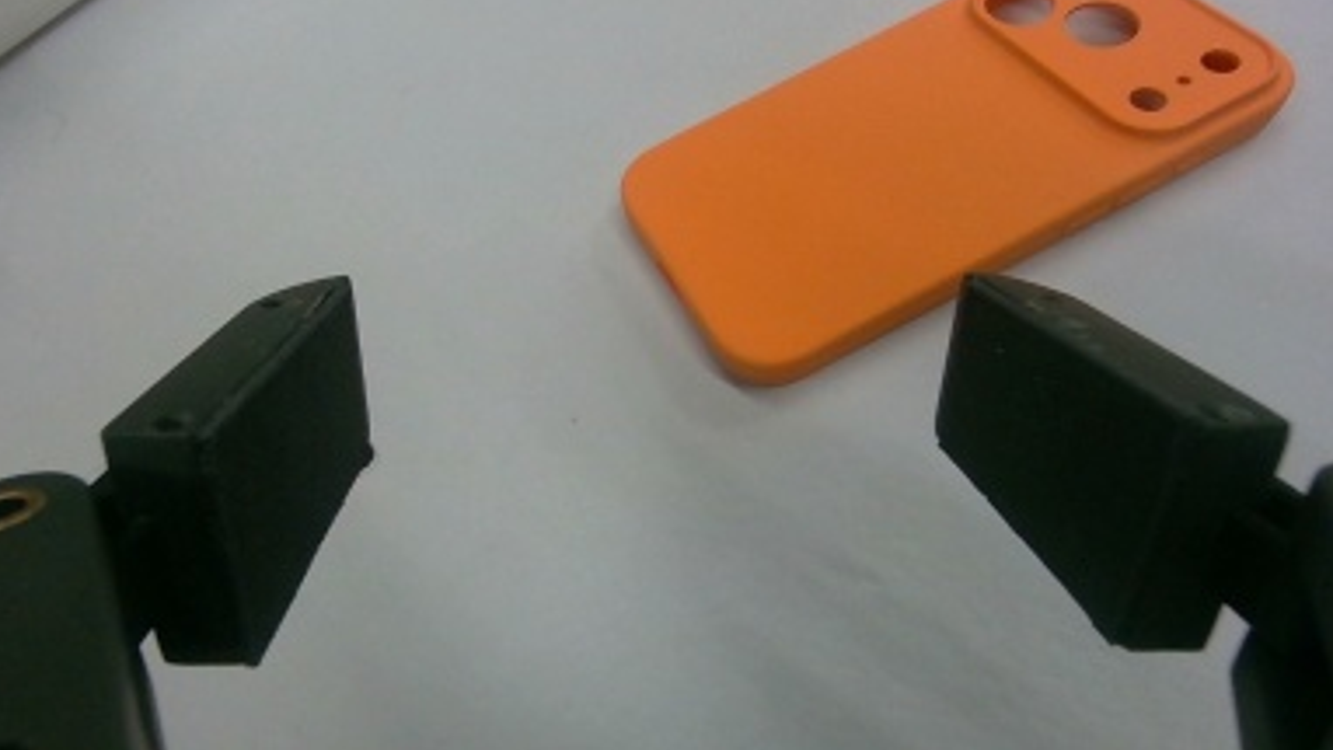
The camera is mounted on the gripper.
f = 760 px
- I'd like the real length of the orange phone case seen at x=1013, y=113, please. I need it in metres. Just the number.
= 0.149
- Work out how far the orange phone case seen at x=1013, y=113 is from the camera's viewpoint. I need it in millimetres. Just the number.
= 186
